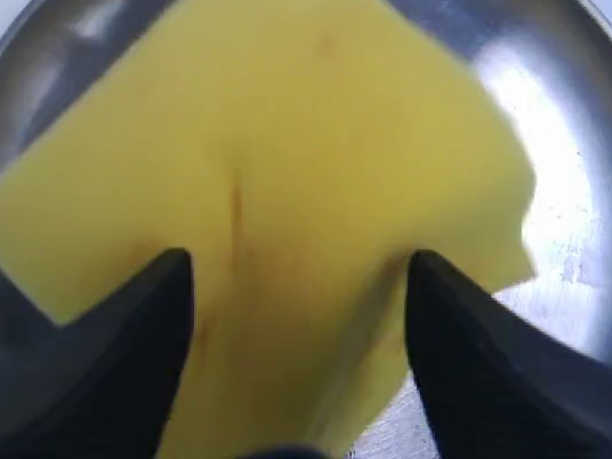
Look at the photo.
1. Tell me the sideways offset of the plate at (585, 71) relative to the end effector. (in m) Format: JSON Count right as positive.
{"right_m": 0.099}
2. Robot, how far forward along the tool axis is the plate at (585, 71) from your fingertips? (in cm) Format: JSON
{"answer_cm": 9.0}
